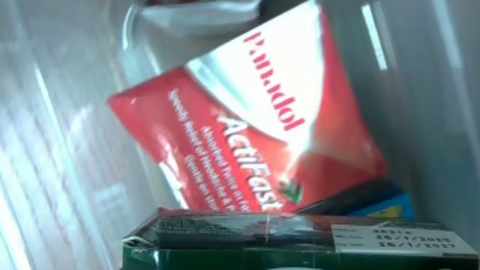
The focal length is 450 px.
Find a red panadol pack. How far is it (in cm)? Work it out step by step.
Pixel: (244, 120)
Opposite edges: (167, 174), (348, 86)
Apparent span = sqrt((348 - 167)**2 + (174 - 86)**2) = 201 px
True span ~ 7.3 cm
Depth = focal length * true span / apparent span = 450 * 7.3 / 201 = 16.3 cm
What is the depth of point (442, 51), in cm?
20.6
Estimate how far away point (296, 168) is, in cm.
16.2
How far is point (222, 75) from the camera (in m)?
0.158
